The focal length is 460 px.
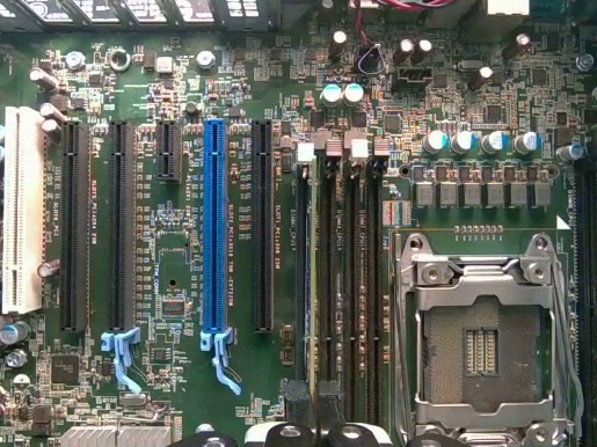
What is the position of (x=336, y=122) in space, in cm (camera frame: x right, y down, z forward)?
(1.7, -4.5, 20.4)

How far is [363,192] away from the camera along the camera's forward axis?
0.20 m

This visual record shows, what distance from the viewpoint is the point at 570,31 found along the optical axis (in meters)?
0.21

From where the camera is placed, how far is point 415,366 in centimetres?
20.0

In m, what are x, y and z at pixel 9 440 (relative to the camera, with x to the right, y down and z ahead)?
(-0.126, 0.095, 0.196)

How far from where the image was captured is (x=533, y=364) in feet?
0.66

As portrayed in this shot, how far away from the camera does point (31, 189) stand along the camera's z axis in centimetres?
19.2

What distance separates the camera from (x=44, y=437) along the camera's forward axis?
0.20 m

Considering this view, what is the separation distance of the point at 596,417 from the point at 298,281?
0.14 meters

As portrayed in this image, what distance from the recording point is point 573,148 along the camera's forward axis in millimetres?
200

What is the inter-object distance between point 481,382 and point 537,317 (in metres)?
0.04

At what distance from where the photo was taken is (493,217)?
0.671 feet

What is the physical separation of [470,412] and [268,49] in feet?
0.60

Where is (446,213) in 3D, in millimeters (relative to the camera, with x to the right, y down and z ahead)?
(66, -4, 204)

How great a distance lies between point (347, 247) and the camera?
201mm

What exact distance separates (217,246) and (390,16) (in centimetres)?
12.4

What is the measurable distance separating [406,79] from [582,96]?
0.08m

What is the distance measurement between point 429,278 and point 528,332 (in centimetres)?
5.1
